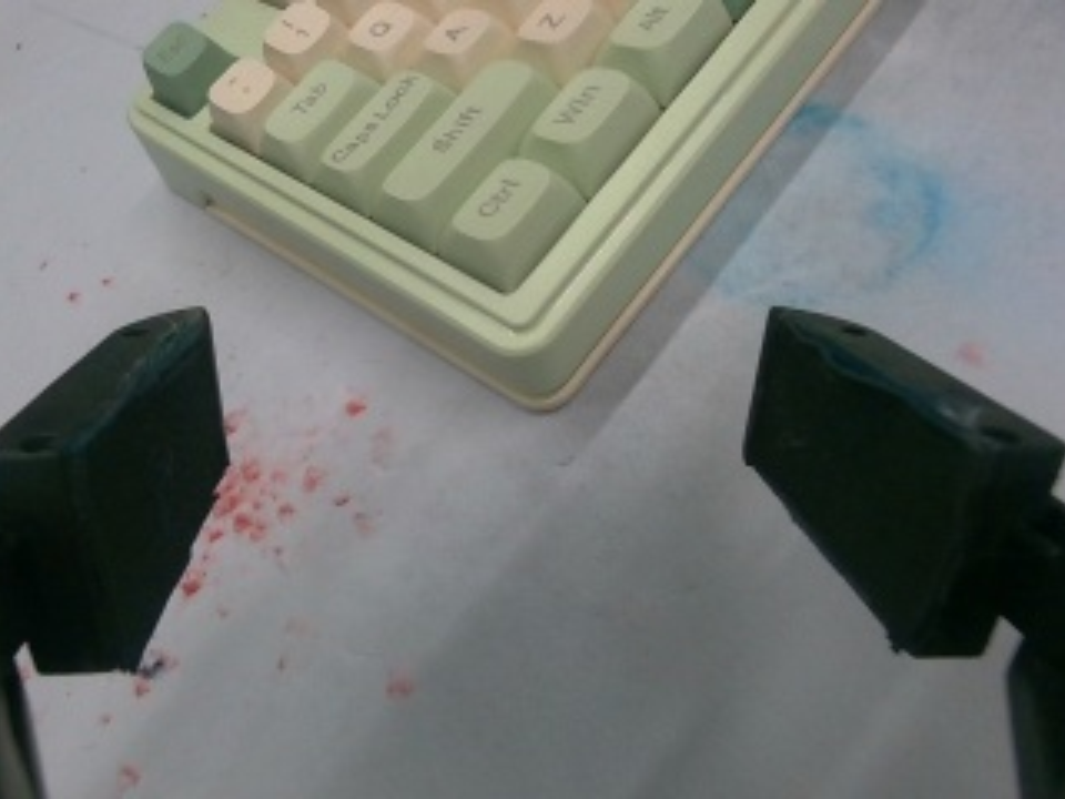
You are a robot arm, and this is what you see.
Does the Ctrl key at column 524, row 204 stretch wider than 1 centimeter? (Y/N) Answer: Y
